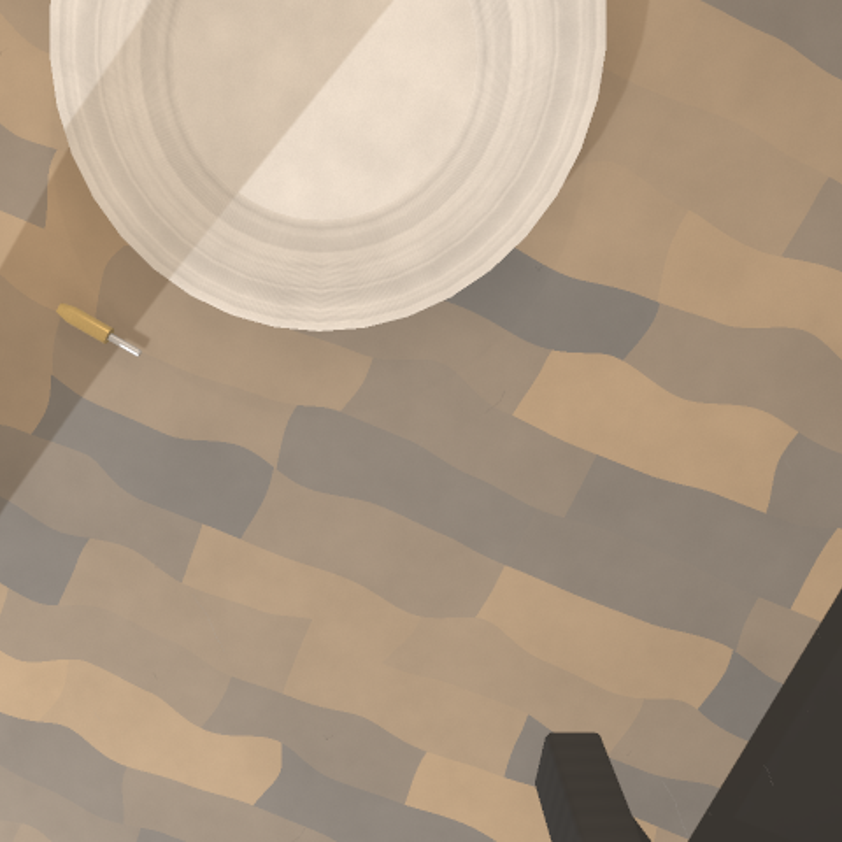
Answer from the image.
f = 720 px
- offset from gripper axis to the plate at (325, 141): Right by 0.014 metres, up by 0.051 metres.
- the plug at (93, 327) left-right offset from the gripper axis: Left by 0.103 metres.
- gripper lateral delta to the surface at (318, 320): Right by 0.010 metres.
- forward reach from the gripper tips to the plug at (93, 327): 0.267 metres.
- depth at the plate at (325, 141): 0.339 metres.
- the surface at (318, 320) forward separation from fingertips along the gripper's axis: 0.246 metres.
